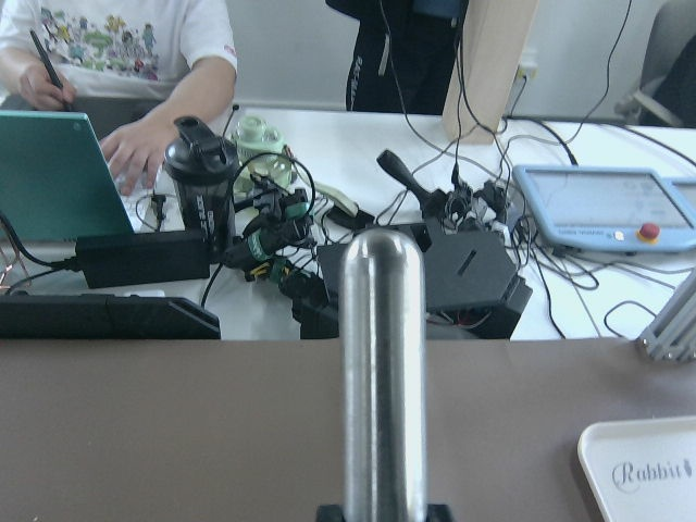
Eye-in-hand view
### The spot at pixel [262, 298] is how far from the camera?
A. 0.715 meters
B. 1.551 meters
A

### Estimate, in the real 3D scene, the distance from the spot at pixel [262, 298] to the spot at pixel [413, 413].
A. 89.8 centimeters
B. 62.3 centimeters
B

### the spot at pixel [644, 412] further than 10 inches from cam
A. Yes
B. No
A

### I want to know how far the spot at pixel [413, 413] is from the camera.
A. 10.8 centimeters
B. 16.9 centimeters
A

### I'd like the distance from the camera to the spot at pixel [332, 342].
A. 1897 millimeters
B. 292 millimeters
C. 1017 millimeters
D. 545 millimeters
D

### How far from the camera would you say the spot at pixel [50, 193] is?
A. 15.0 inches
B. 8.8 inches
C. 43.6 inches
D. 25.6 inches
D

